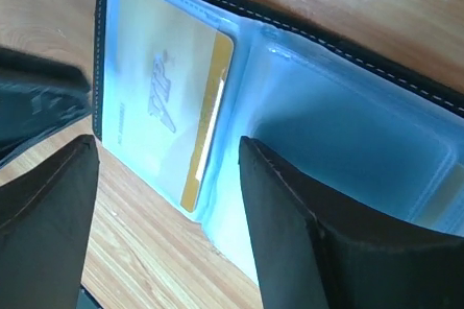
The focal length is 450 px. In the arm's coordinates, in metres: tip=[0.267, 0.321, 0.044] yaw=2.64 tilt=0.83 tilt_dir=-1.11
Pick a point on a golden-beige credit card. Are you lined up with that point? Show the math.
Golden-beige credit card: pixel (173, 51)
Where the gripper would land if it went straight down: (198, 121)
Error right in the image ~ -0.013 m
Error up in the image ~ 0.024 m
Image right, in the arm's axes = (cos(yaw), sin(yaw)) = (cos(2.64), sin(2.64)) = (-0.877, 0.481)
Image up, in the arm's axes = (-sin(yaw), cos(yaw)) = (-0.481, -0.877)
Move = error right * image right + error up * image up = -0.013 * (-0.877, 0.481) + 0.024 * (-0.481, -0.877) = (0.000, -0.027) m
Goal = tip + move = (0.267, 0.321) + (0.000, -0.027) = (0.267, 0.294) m
Length of the move = sqrt(0.000**2 + (-0.027)**2) = 0.027 m
Lined up (within 0.02 m)? 0.027 >= 0.02, so no
